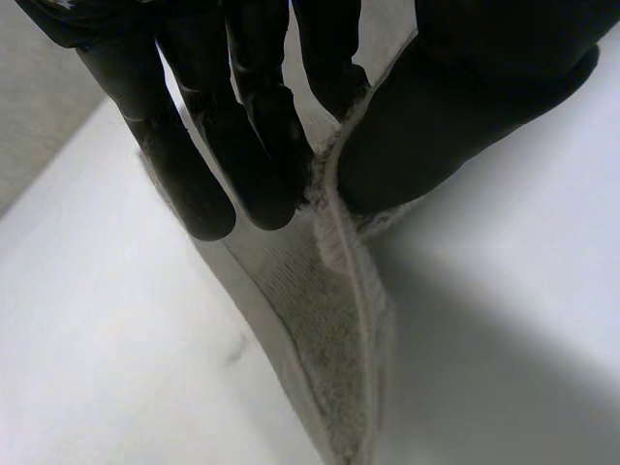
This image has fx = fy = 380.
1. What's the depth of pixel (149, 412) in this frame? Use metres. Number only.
0.229
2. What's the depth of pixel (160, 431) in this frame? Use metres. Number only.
0.217
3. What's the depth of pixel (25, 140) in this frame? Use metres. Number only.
0.580
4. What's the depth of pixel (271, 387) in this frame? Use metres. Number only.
0.195
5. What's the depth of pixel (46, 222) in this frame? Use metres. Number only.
0.492
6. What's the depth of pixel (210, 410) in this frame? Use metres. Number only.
0.207
